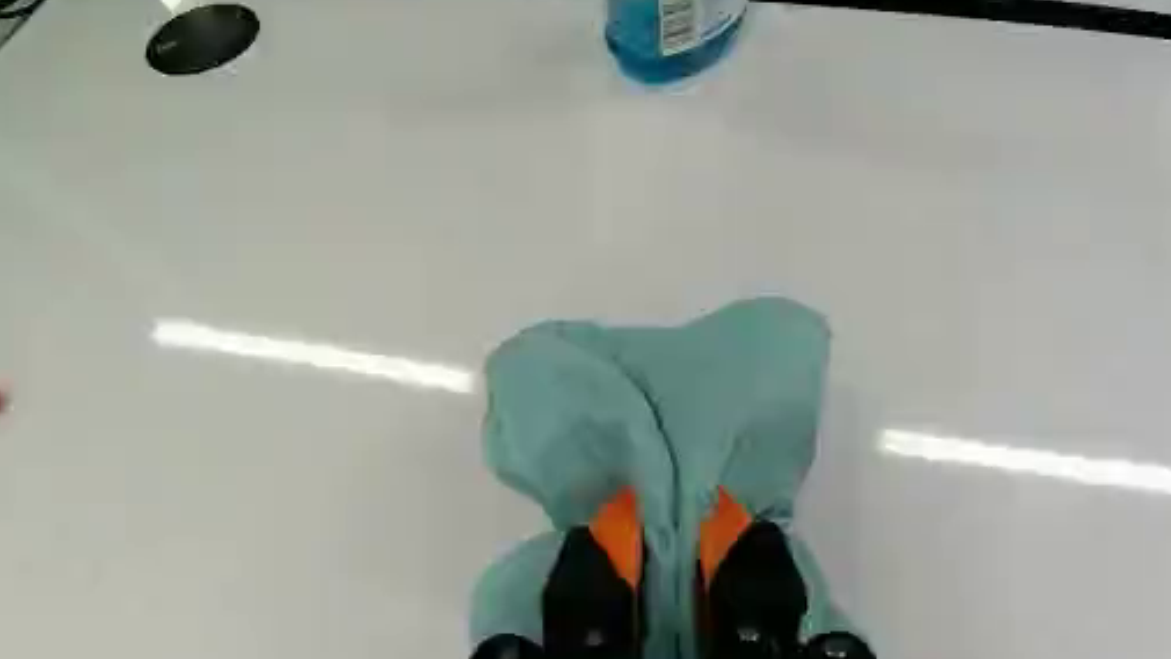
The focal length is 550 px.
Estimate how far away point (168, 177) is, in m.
0.374
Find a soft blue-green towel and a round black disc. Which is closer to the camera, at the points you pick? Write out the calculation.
Soft blue-green towel: at (673, 414), depth ≈ 16.0 cm
Round black disc: at (205, 38), depth ≈ 43.2 cm
Comparison: 16.0 < 43.2
Closer to the camera: soft blue-green towel
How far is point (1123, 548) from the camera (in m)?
0.268
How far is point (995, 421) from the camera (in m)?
0.297
